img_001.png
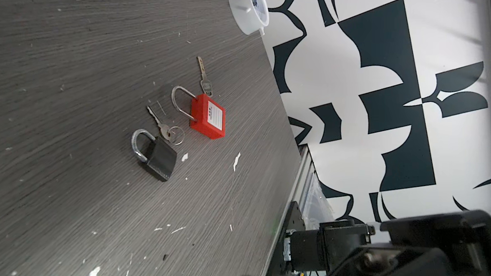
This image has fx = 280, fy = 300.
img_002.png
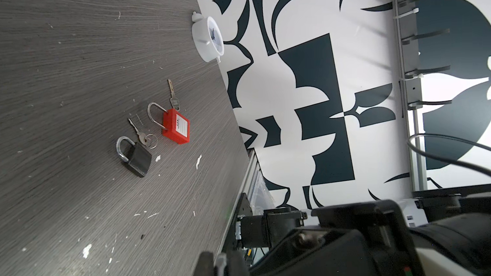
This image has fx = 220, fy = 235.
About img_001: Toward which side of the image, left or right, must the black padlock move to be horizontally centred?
Right
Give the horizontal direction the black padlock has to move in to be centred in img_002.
Right
